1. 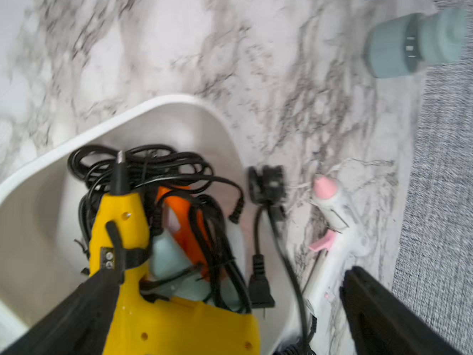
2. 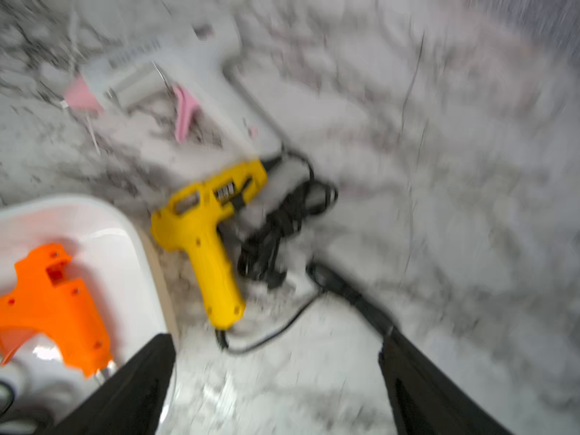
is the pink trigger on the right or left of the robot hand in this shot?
left
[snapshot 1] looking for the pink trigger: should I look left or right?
right
